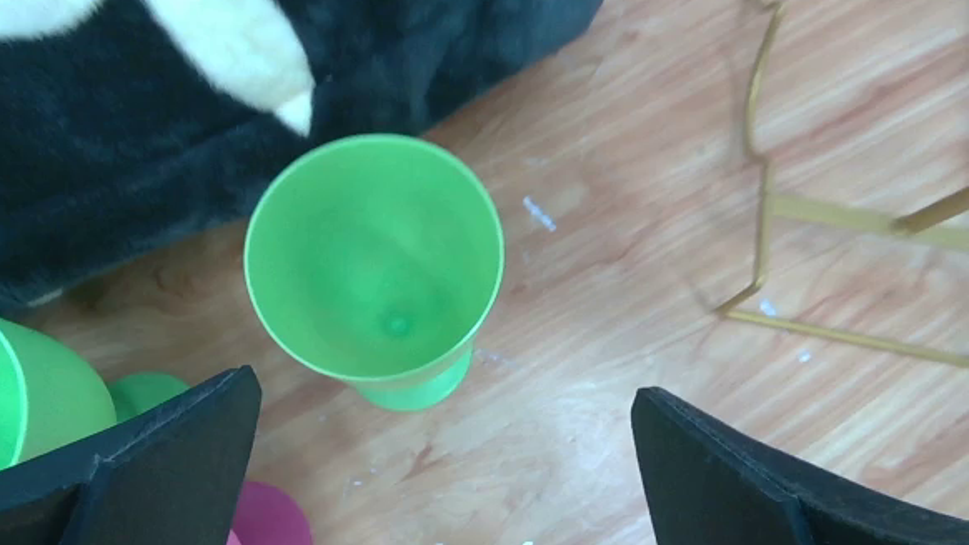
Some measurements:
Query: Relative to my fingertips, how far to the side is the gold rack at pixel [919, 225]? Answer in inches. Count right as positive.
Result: +9.2
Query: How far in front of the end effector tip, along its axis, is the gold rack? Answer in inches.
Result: 6.4
